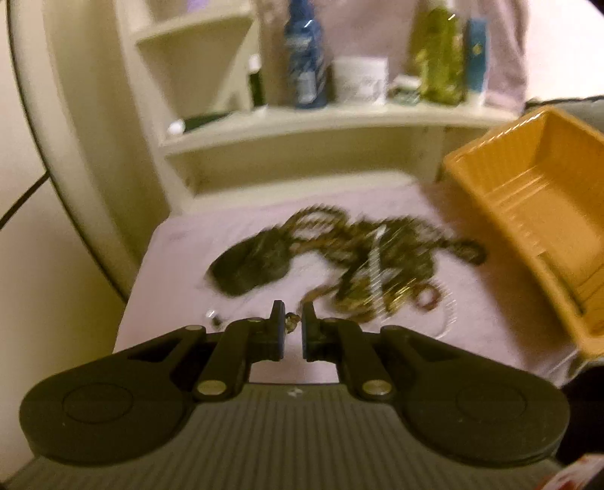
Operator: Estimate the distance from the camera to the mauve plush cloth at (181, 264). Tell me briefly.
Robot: 10 inches from the camera.
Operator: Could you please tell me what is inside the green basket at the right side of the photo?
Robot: The basket on the right is actually yellow-orange rather than green, and no items can be seen inside it.
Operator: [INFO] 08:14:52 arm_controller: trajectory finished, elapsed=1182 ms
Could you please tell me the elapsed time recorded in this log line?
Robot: 1182 ms
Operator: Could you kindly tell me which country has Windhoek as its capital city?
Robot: Namibia
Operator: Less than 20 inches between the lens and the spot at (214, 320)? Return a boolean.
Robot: True
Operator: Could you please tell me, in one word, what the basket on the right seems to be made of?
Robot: Plastic
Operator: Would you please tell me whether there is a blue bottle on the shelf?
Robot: Yes, a blue bottle is standing on the shelf.
